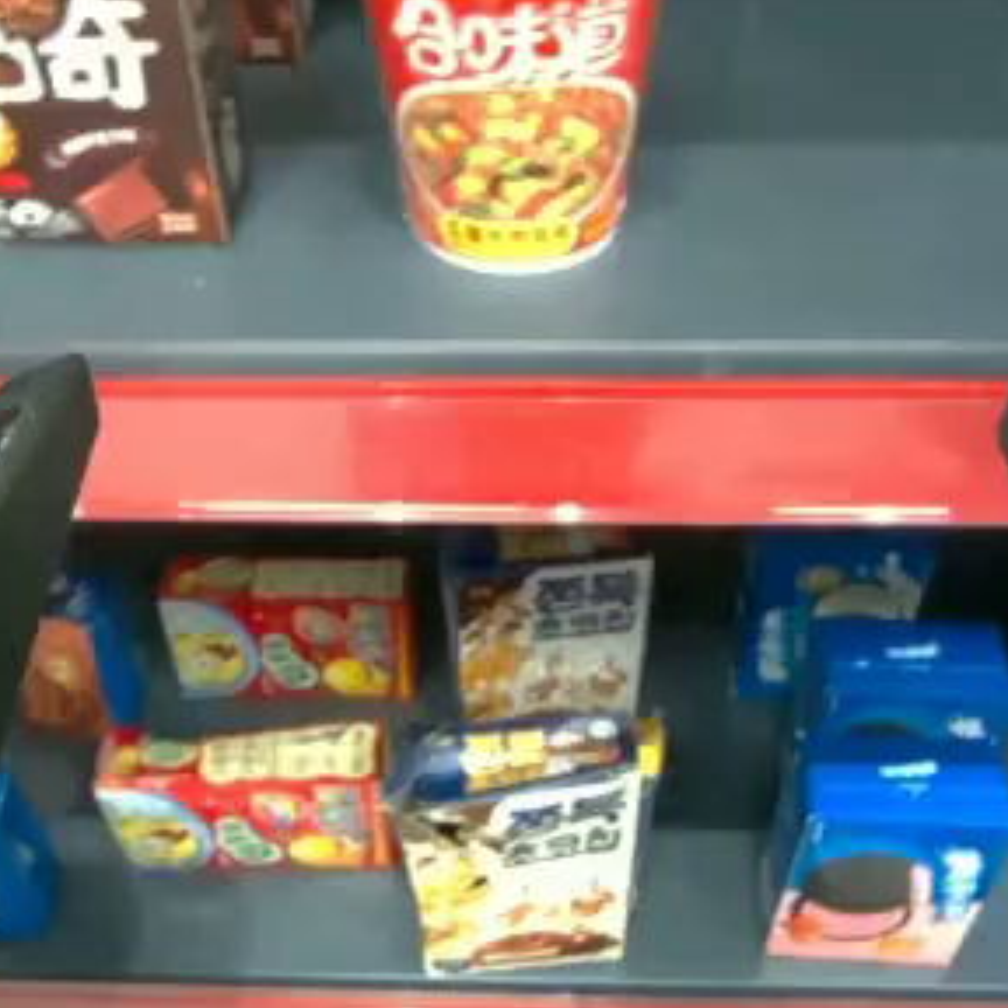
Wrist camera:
Question: How much length does the orange box at (285,628) have? Roughly is fine.
Answer: 14 cm.

Question: How far is the orange box at (285,628) to the blue biscuit package at (820,572)? Roughly is fine.
Answer: 30 cm.

Question: Depth to the orange box at (285,628), please. Roughly is fine.
Answer: 66 cm.

